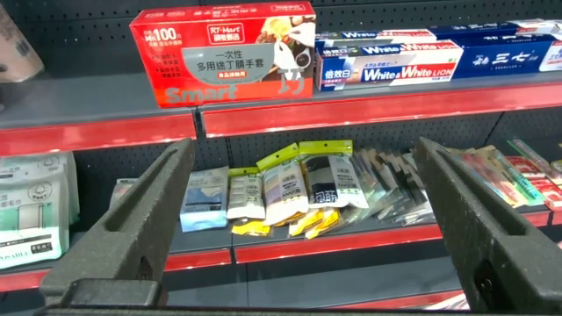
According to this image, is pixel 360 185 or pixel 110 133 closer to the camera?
pixel 110 133

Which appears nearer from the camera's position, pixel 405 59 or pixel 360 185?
pixel 405 59

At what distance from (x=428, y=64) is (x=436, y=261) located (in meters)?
0.842

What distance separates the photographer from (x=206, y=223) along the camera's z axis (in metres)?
0.736

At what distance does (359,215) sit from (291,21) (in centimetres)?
49.0

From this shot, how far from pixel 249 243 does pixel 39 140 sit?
466mm

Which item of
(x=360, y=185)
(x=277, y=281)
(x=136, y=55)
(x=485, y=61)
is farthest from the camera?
(x=277, y=281)

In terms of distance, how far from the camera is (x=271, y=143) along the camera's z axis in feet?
2.765

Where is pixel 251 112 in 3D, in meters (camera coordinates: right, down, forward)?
(-0.037, -0.065, 0.425)

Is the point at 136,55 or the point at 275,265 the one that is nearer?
the point at 136,55

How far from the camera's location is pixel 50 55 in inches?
22.61

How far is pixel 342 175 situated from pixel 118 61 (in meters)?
0.549

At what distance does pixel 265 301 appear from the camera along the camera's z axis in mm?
948

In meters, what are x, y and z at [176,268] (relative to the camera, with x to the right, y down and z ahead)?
(-0.247, 0.272, 0.712)

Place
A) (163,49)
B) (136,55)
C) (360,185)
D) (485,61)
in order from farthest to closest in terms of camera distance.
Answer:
(360,185) → (136,55) → (485,61) → (163,49)

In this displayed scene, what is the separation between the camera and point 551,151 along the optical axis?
0.936 metres

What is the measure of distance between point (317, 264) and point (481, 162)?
0.616 m

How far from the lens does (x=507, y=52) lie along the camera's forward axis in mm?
456

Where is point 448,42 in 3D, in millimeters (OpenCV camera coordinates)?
(268, -179, 449)

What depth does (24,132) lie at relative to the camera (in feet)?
1.364

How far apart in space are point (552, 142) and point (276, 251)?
0.997 m

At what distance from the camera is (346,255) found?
1.040 meters

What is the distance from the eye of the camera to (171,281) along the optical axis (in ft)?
3.296
